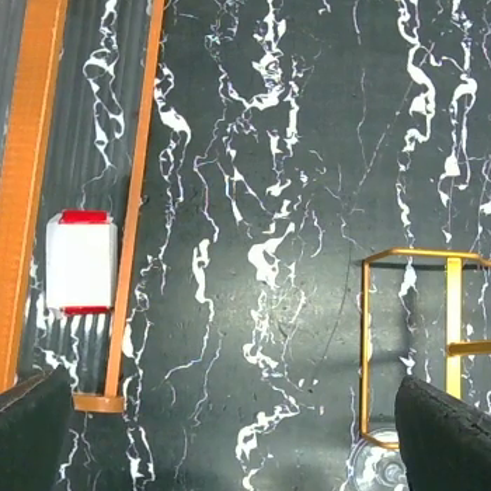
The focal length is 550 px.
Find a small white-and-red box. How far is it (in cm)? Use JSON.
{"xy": [80, 244], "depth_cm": 42.5}
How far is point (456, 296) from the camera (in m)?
0.43
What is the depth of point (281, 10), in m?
0.48
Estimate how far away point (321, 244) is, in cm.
46.5
